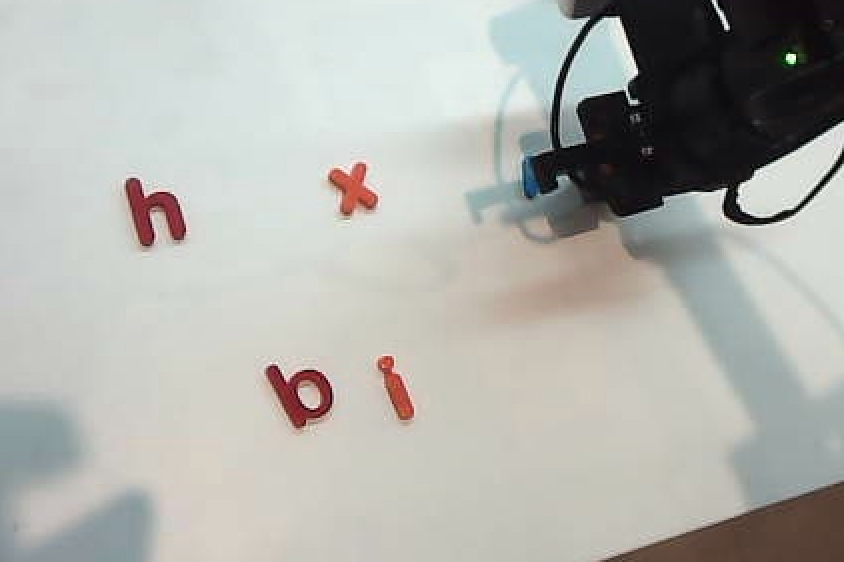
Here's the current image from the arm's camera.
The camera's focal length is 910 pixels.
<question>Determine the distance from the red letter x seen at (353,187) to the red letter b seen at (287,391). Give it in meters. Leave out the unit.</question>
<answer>0.108</answer>
